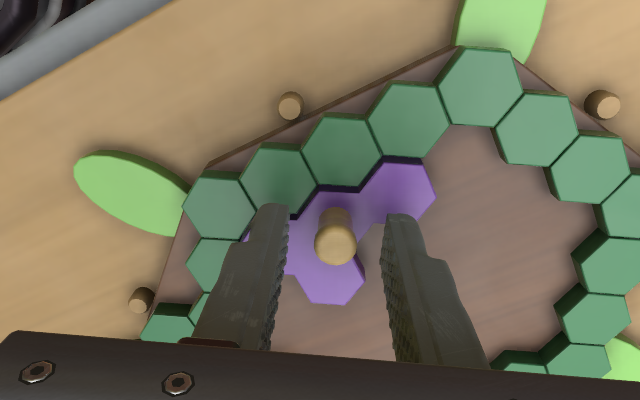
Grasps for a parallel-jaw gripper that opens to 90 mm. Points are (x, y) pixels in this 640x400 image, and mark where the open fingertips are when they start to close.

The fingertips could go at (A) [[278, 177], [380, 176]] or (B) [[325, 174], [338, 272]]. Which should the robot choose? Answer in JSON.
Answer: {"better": "B", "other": "slips"}

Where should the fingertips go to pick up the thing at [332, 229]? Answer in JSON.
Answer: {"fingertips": [[287, 225], [384, 225]]}

